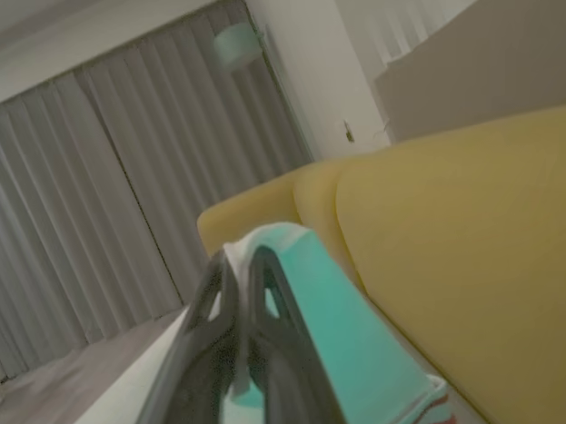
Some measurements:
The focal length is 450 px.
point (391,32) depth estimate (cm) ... 154.6
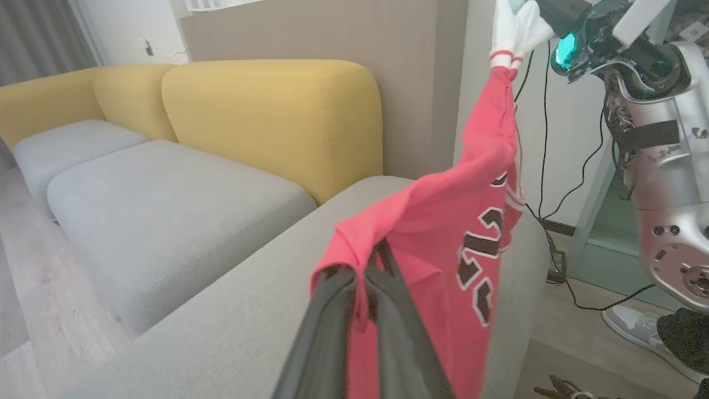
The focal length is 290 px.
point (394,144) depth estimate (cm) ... 112.8
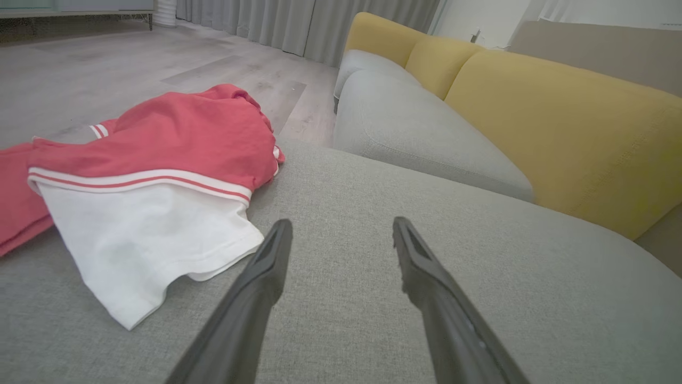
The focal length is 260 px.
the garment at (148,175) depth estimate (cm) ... 21.2
